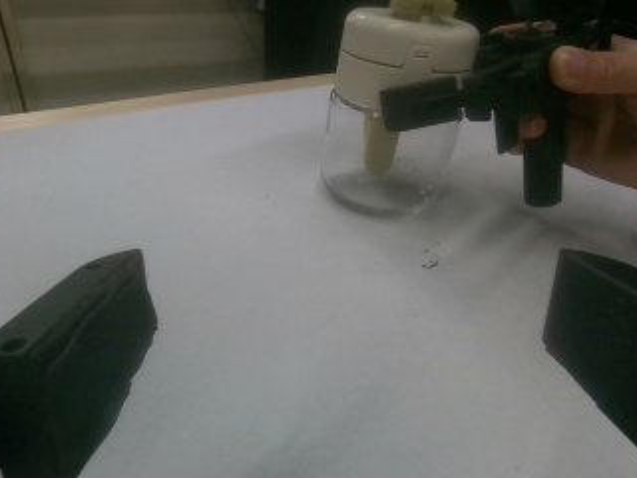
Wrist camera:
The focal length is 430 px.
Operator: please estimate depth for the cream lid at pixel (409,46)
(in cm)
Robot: 22.7 cm.
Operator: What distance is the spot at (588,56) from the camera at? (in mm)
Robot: 214 mm.
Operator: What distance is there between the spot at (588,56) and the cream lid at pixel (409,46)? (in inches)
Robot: 3.4 in.
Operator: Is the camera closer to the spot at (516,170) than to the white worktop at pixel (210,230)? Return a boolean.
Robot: False
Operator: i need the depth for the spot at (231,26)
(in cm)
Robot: 157.8 cm.
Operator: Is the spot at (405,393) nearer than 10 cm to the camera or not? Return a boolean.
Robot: False
